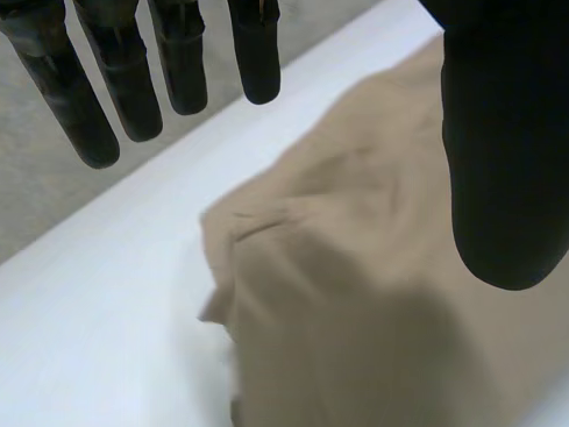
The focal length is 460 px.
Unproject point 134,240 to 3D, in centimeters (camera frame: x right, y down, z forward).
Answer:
(-17.4, 3.1, 52.1)

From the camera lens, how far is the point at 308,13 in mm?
817

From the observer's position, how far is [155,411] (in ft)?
0.929

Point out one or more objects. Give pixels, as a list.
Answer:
- shorts [354, 335]

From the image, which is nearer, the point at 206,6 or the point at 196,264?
the point at 196,264

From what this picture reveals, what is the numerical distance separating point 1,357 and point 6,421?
0.389 feet

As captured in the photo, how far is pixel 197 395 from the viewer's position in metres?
0.279

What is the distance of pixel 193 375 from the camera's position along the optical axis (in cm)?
29.5

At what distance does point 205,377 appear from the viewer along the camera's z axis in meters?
0.288

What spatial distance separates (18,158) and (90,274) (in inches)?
11.37

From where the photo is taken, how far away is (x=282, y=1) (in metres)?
0.790

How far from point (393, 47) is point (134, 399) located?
54.1 centimetres

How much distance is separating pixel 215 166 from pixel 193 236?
0.153m

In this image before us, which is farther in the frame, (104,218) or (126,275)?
(104,218)

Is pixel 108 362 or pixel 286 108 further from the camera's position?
pixel 286 108

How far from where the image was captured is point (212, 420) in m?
0.257

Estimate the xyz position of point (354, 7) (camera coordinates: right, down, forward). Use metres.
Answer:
(0.126, -0.374, 0.853)

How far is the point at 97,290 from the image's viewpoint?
0.463 m
